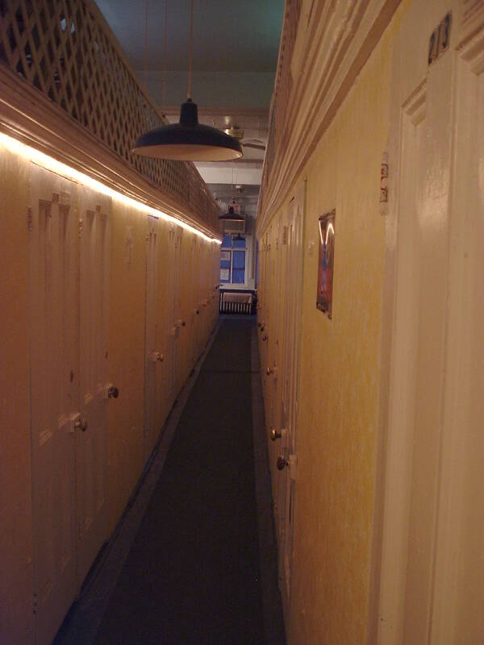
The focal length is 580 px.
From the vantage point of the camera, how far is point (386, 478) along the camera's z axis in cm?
103

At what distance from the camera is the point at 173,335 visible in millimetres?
7629

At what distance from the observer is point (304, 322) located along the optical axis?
2734 millimetres

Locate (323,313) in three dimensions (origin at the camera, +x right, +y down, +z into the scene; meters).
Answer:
(0.28, -0.03, 2.02)

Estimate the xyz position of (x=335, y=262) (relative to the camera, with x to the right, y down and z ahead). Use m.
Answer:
(0.29, -0.18, 1.78)

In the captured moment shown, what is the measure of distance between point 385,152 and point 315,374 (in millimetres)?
1213

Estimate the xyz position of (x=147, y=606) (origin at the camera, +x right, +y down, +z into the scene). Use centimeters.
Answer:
(-56, 169, 344)

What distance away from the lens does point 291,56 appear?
9.67ft

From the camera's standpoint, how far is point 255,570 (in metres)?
3.91

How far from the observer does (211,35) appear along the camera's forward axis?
5883 millimetres

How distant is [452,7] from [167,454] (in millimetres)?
5763

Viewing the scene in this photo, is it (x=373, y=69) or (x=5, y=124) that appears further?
(x=5, y=124)

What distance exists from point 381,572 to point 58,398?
2.23 metres

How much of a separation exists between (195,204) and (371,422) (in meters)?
8.08

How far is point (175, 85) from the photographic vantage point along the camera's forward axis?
7012 mm

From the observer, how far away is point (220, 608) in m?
3.47

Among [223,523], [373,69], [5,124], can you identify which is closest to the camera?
[373,69]

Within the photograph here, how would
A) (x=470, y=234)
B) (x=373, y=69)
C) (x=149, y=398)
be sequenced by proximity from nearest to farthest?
(x=470, y=234)
(x=373, y=69)
(x=149, y=398)

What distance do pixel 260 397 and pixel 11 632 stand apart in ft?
21.4

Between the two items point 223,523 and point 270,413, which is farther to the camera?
point 270,413

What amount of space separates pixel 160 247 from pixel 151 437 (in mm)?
1971

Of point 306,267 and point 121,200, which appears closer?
point 306,267

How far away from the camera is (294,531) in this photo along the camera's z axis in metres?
2.84
